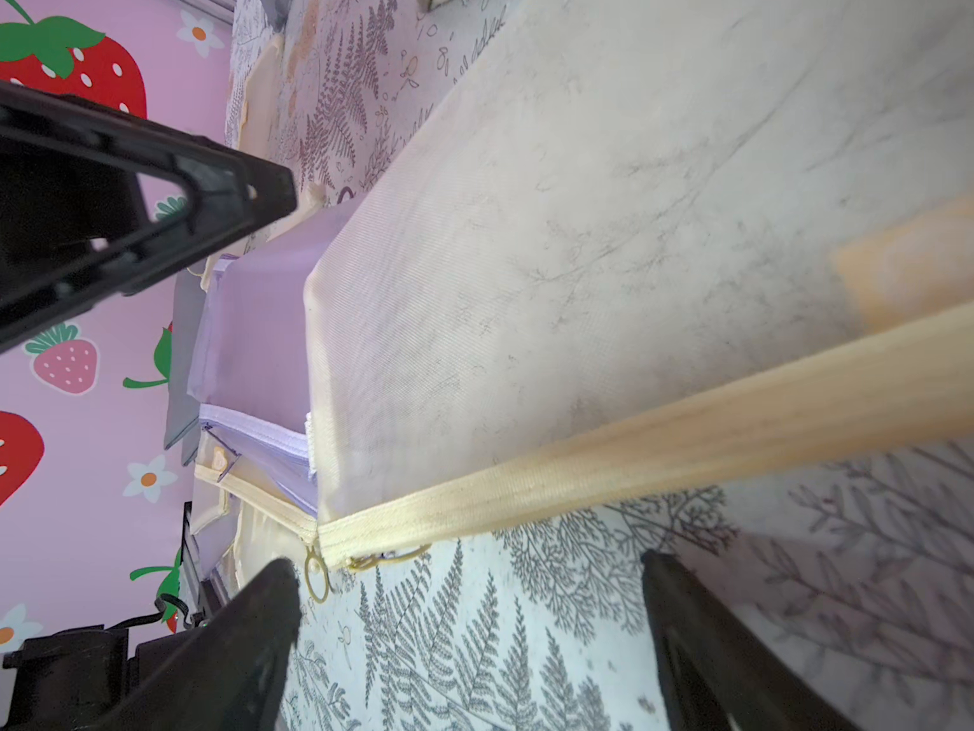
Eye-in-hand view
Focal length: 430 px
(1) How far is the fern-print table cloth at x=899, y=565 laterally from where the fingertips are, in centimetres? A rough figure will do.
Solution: right by 7 centimetres
